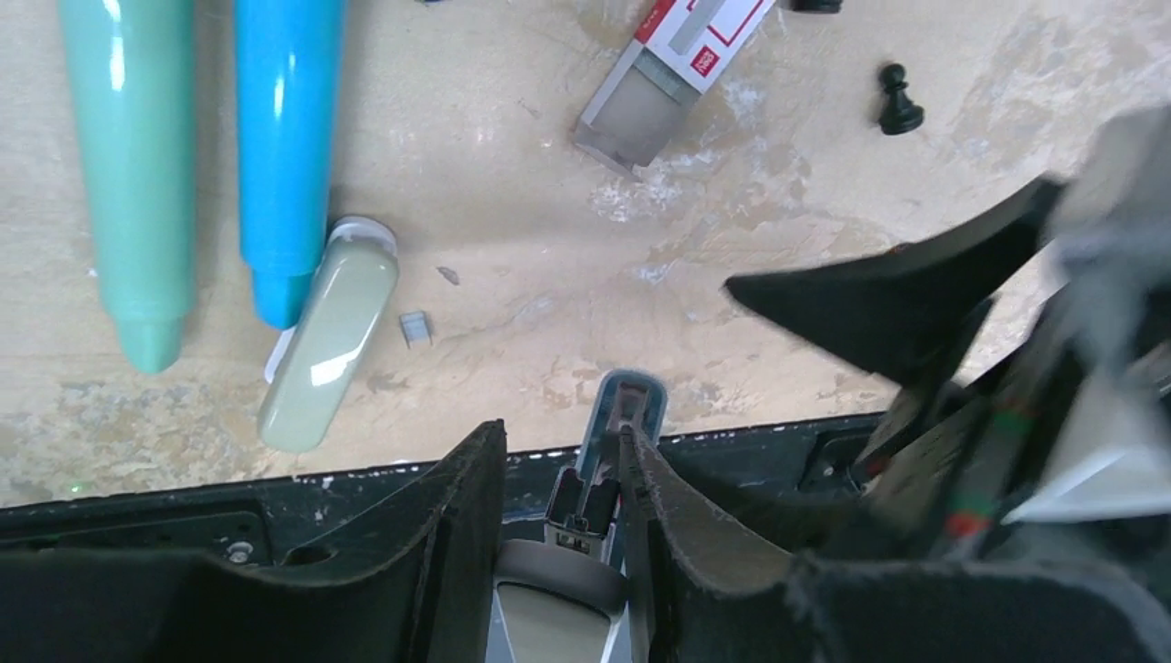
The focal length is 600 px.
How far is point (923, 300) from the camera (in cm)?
19.1
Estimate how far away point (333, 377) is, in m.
0.258
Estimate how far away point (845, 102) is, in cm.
30.2
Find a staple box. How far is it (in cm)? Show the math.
Position in the image: (677, 68)
Endpoints: (632, 38), (703, 93)
Apparent size = √((703 - 632)² + (93 - 38)²) = 90 px
Physical size ≈ 3.9 cm
Depth = focal length · physical size / apparent size = 600 · 3.9 / 90 = 26.0 cm
